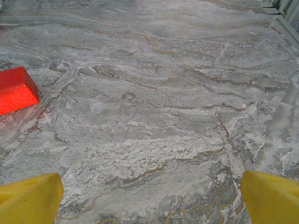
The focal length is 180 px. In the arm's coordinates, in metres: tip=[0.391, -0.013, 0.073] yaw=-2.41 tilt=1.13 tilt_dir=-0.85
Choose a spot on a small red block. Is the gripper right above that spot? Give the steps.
Small red block: at (16, 91)
Spot straight below the gripper: (151, 206)
Offset right in the picture: about -0.128 m
Offset up in the picture: about 0.096 m
Picture right, in the arm's axes = (cos(yaw), sin(yaw)) = (cos(-2.41), sin(-2.41)) = (-0.744, -0.668)
Picture up, in the arm's axes = (-sin(yaw), cos(yaw)) = (0.668, -0.744)
Move = offset right * picture right + offset up * picture up = -0.128 * (-0.744, -0.668) + 0.096 * (0.668, -0.744) = (0.159, 0.014) m
Target = tip + move = (0.391, -0.013) + (0.159, 0.014) = (0.550, 0.001) m
Distance to move = sqrt(0.159^2 + 0.014^2) = 0.160 m
Lined up (within 0.02 m)? 0.160 >= 0.02, so no
